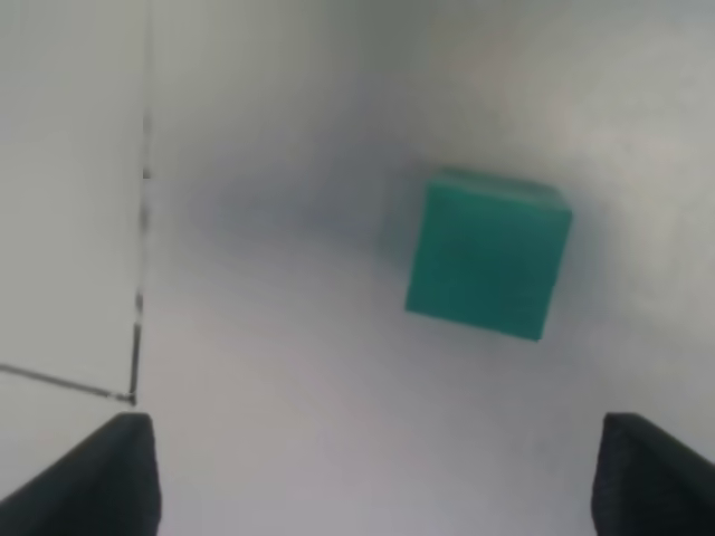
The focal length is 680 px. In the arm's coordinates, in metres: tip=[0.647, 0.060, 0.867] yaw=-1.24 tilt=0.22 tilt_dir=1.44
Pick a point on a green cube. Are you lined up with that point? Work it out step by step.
Green cube: pixel (488, 255)
Going straight down, the gripper lands at: (426, 294)
Error right in the image ≈ 0.017 m
Error up in the image ≈ 0.013 m
Image right, in the arm's axes = (cos(yaw), sin(yaw)) = (cos(-1.24), sin(-1.24)) = (0.325, -0.946)
Image up, in the arm's axes = (-sin(yaw), cos(yaw)) = (0.946, 0.325)
Move = error right · image right + error up · image up = 0.017 · (0.325, -0.946) + 0.013 · (0.946, 0.325) = (0.018, -0.012) m
New position = tip + move = (0.647, 0.060) + (0.018, -0.012) = (0.665, 0.048) m
Length of the move = √(0.018² + (-0.012)²) = 0.022 m
Lined up (within 0.02 m)? 0.022 ≥ 0.02, so no
